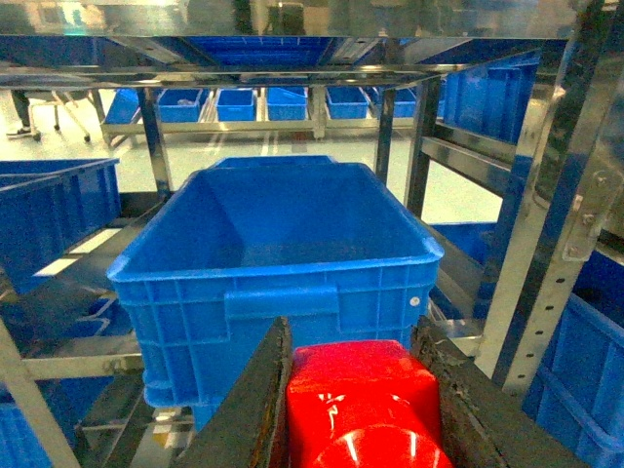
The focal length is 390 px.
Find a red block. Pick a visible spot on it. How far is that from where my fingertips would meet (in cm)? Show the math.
Where the fingertips would meet: pixel (352, 332), depth ~ 10.1 cm
Red block: pixel (363, 405), depth ~ 7.1 cm
Forward = object depth - fingertip depth = 7.1 - 10.1 = -3.0 cm
Right of the fingertips ~ -0.1 cm
Down from the fingertips ~ 0.7 cm
Straight-line distance = sqrt(forward**2 + right**2 + down**2) = sqrt((-3.0)**2 + (-0.1)**2 + 0.7**2) = 3.1 cm
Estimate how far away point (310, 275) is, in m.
0.361
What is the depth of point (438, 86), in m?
1.018
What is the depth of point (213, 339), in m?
0.384
